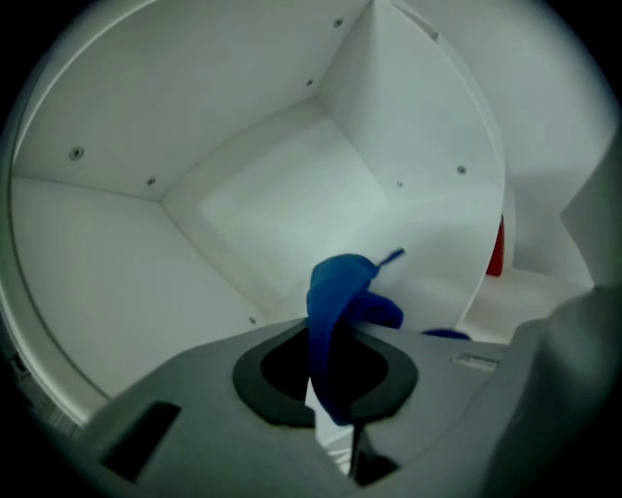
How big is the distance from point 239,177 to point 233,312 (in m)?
0.231

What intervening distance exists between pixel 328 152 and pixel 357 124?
3.28 inches

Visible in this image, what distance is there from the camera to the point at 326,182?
11.14 inches

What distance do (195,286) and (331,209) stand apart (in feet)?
0.900

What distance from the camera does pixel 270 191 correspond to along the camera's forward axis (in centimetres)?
25.2

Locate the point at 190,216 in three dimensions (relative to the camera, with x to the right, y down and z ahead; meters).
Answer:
(-0.220, -0.056, 0.213)

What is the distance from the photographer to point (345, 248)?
0.996ft

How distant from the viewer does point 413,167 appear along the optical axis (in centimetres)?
22.6

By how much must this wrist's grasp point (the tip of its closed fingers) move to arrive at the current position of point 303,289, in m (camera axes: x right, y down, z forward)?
(-0.030, 0.028, 0.173)

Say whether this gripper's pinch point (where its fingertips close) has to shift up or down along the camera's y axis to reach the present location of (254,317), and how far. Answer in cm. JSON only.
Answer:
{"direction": "down", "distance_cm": 7.4}

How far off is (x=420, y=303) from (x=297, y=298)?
8.11 inches

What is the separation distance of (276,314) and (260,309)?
1.45 inches

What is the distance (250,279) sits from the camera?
26.5 cm

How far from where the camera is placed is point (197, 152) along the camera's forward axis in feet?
0.571

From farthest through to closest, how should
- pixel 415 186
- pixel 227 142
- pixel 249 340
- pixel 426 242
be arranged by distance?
pixel 415 186 → pixel 227 142 → pixel 426 242 → pixel 249 340

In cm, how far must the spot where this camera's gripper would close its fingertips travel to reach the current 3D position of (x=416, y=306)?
9.2

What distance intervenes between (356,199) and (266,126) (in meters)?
0.238

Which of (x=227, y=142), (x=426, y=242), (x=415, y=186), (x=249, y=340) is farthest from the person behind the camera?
(x=415, y=186)

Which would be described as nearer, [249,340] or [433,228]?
[249,340]

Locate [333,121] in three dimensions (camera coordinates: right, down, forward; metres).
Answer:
(0.042, -0.283, 0.265)

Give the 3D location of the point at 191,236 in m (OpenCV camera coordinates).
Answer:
(-0.221, -0.020, 0.219)

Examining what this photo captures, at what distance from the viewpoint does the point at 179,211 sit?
0.203 metres

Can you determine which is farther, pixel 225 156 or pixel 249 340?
pixel 225 156

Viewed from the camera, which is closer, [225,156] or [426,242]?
[426,242]

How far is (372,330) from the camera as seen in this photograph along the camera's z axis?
0.079 m

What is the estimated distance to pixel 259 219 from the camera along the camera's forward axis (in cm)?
25.4

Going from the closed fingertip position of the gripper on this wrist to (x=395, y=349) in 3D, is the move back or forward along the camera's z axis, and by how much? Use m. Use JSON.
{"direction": "back", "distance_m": 0.053}
